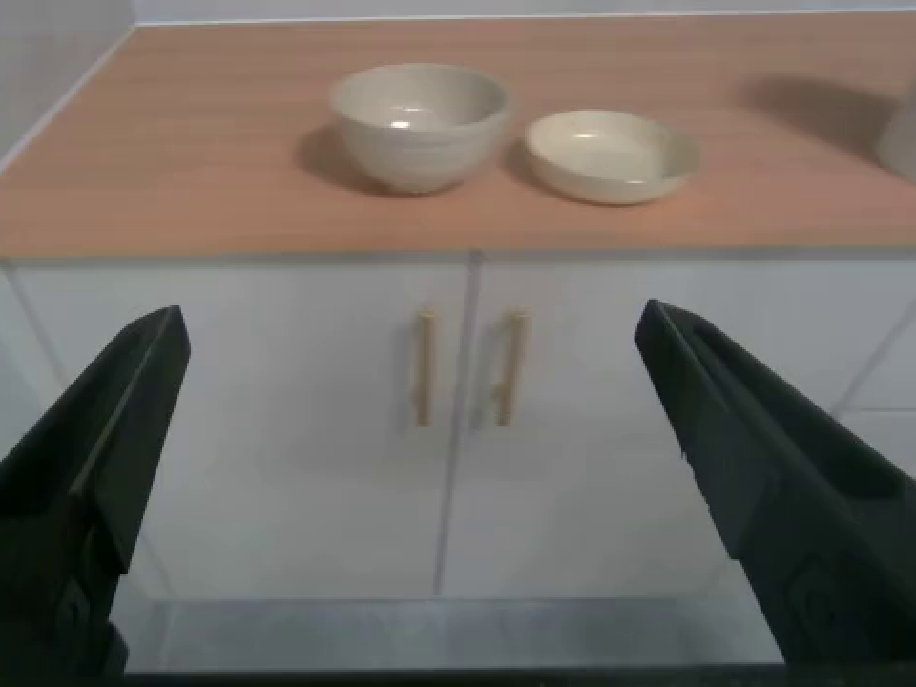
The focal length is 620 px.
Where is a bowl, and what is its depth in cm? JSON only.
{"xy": [420, 113], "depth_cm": 54.7}
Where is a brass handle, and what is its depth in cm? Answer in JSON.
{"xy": [518, 317], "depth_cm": 53.1}
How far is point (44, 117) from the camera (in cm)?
62.2
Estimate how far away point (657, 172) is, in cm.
53.3
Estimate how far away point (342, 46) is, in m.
0.81
